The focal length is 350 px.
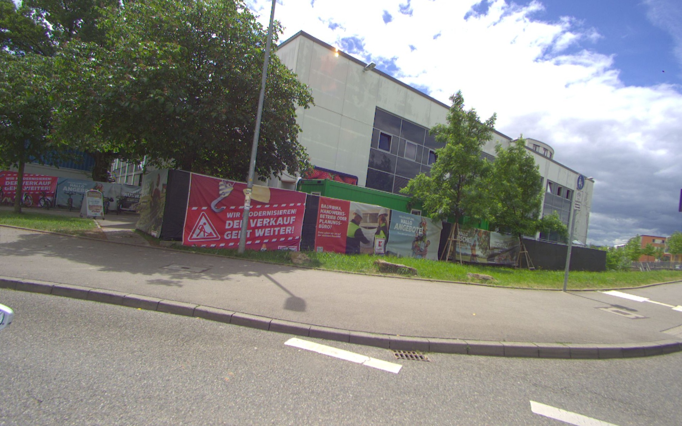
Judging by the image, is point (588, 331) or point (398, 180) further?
point (398, 180)

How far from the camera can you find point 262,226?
10697 mm

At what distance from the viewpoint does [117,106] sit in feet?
26.7

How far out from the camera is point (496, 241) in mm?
19045

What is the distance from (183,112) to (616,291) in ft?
43.7

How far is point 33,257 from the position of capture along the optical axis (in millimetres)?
6251

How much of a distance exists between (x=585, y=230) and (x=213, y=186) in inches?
1859

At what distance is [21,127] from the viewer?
13.3m

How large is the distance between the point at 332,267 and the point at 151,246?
15.2 ft

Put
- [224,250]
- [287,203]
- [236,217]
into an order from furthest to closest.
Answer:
[287,203] > [236,217] > [224,250]

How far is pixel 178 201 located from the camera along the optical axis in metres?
9.52

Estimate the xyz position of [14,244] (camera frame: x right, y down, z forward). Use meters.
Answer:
(-6.81, 0.43, 7.26)

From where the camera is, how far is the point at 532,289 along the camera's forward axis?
9.52m

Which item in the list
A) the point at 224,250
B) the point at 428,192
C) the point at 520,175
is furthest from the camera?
the point at 520,175

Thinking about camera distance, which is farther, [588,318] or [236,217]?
[236,217]

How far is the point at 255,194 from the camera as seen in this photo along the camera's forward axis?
10.5 meters

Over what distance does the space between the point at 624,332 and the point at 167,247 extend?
1022 cm

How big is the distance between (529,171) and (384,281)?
15232 millimetres

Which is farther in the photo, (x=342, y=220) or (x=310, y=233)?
(x=342, y=220)

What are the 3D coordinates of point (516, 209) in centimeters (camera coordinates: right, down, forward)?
(950, -69, 1916)

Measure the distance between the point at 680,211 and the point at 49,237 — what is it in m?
27.6

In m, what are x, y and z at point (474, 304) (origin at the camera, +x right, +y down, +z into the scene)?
(2.55, 1.54, 6.81)

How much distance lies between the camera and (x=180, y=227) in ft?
31.5
